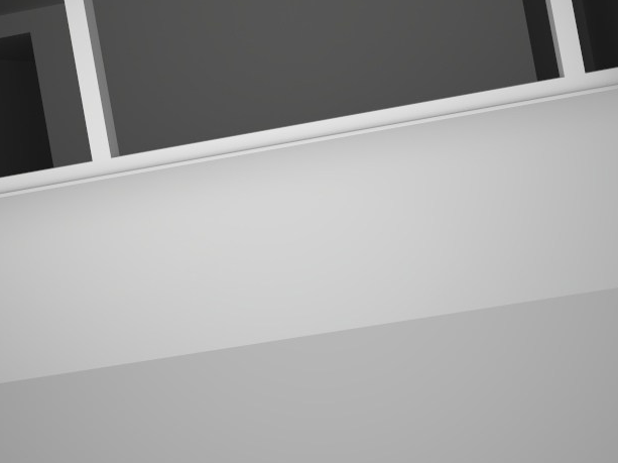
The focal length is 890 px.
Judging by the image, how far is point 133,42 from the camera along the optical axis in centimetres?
932

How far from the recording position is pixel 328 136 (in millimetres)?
3575

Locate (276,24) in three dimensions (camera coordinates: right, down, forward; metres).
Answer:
(-0.34, -2.15, 9.12)

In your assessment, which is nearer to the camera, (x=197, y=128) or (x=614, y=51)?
(x=197, y=128)

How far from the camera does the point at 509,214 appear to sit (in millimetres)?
3863

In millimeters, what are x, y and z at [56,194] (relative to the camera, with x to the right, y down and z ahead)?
(-1143, -169, 4069)

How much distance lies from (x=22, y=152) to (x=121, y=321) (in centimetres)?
869

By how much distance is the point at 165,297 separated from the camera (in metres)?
4.09

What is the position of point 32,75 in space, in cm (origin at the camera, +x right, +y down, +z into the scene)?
(-401, -224, 1273)

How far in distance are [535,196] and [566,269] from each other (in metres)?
0.34

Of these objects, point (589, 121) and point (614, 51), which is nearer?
point (589, 121)

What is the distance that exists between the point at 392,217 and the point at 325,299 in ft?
1.54

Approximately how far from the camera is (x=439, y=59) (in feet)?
29.5

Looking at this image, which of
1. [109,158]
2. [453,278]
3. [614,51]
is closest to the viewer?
[109,158]

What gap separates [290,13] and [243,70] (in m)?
0.78

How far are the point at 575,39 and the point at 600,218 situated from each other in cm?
83

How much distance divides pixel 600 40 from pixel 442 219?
911cm

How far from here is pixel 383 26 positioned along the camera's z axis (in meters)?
9.01

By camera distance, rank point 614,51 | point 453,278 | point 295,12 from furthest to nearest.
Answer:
point 614,51 → point 295,12 → point 453,278

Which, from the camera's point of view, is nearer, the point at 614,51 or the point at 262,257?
the point at 262,257

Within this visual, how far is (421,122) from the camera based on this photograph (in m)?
3.53

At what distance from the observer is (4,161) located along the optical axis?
456 inches

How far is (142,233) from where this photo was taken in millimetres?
4057
